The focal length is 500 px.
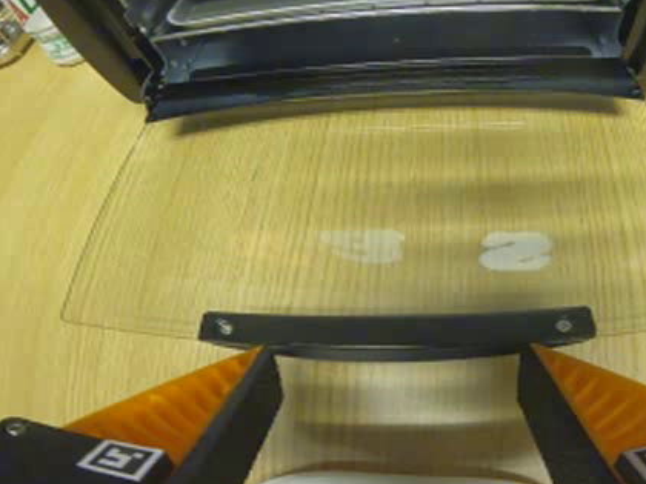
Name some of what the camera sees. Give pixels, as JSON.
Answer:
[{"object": "glass door", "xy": [402, 214]}]

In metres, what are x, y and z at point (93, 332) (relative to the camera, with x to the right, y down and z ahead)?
(-0.126, 0.058, 0.251)

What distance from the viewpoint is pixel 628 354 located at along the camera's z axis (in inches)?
7.00

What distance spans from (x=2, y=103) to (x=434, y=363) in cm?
43.9

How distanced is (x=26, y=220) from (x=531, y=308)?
312 mm

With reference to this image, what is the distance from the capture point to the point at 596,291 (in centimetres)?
19.3

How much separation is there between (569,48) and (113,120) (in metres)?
0.294

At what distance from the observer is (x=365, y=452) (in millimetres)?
192

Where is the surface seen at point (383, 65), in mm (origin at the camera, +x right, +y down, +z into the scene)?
(30, -107, 251)

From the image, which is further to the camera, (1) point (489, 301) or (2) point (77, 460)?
(1) point (489, 301)

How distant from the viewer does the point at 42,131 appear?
34.1cm

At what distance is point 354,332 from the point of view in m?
0.166

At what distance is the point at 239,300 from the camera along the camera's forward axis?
236 millimetres

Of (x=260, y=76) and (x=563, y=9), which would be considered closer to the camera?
(x=563, y=9)

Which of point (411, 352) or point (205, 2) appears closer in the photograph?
point (411, 352)

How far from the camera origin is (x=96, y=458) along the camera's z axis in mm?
87

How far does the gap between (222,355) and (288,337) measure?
69 millimetres

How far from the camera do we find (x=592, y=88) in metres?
0.215
